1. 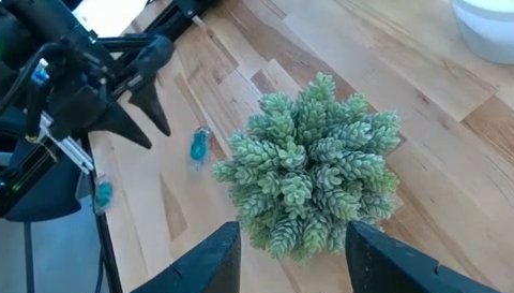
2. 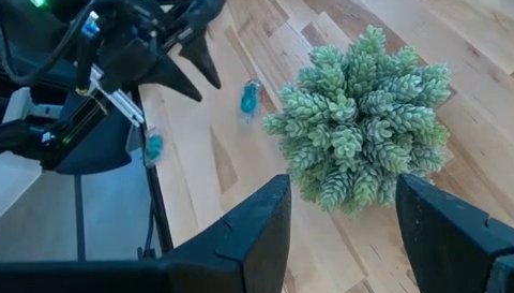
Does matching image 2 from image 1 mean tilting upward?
No.

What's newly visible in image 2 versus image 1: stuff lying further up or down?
Down.

